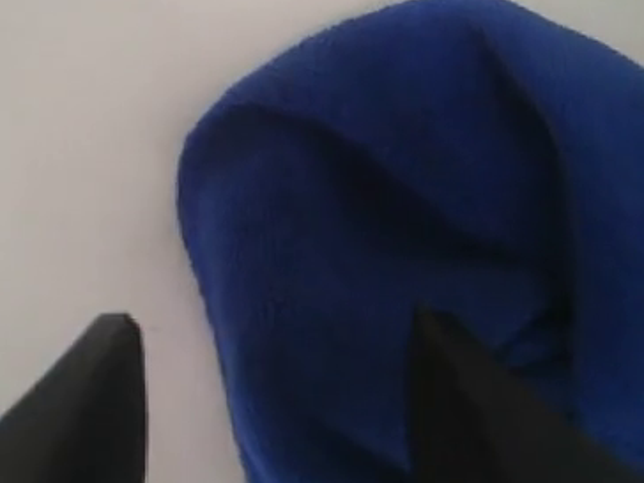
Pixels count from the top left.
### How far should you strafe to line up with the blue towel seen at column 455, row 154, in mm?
38 mm right.

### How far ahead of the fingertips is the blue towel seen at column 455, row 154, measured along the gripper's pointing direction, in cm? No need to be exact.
7 cm.

